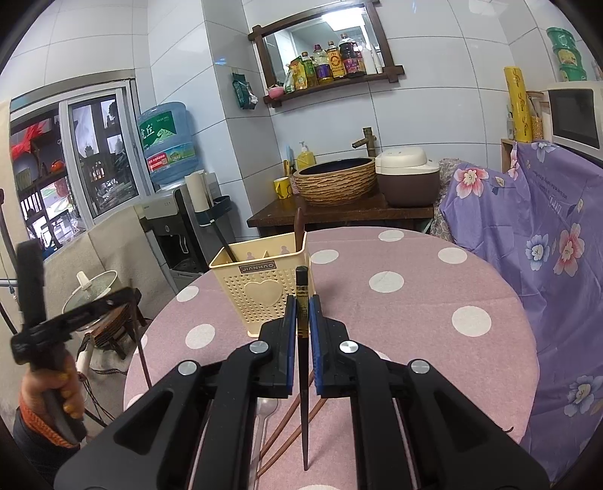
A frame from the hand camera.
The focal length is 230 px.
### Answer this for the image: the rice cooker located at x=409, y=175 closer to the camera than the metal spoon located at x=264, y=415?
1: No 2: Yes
1

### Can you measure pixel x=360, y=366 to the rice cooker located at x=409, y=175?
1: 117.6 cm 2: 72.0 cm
2

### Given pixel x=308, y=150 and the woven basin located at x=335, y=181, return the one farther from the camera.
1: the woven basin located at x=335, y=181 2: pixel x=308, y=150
2

